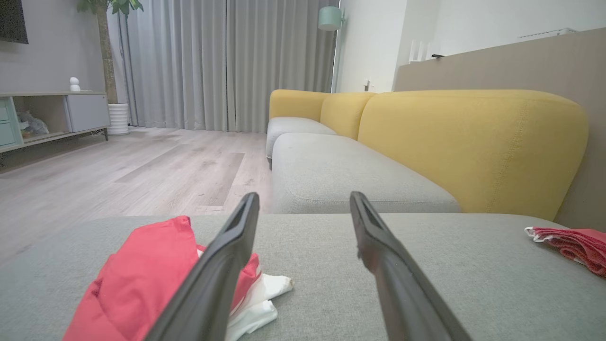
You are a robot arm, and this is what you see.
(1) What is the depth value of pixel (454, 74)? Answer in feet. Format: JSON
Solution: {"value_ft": 4.0}
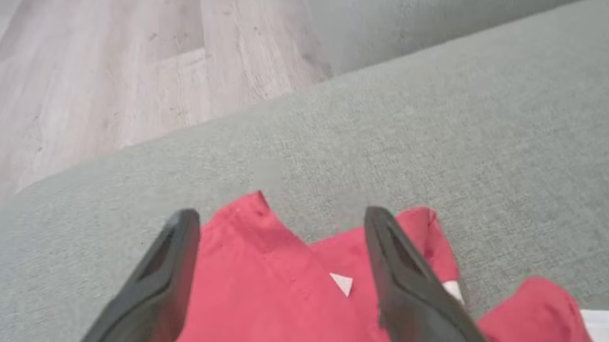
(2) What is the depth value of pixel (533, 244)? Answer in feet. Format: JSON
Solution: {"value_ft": 0.6}
